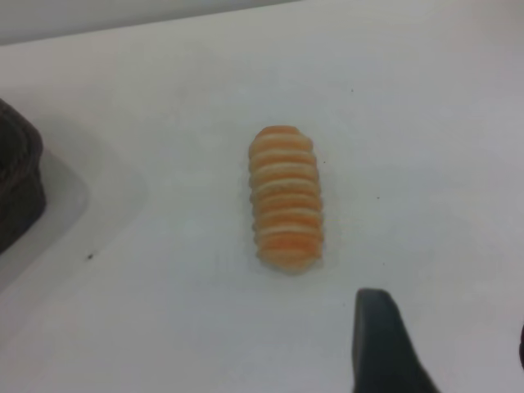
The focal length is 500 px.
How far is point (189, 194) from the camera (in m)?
0.49
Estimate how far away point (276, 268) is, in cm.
43.7
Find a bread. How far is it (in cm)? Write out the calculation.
Position in the image: (286, 197)
Opposite edges: (251, 201), (321, 196)
Size in pixels = √((321 - 251)² + (201 - 196)²) = 70 px
Actual size ≈ 6.3 cm
Depth = focal length · actual size / size in pixels = 500 · 6.3 / 70 = 45.0 cm
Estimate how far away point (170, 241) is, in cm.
46.7
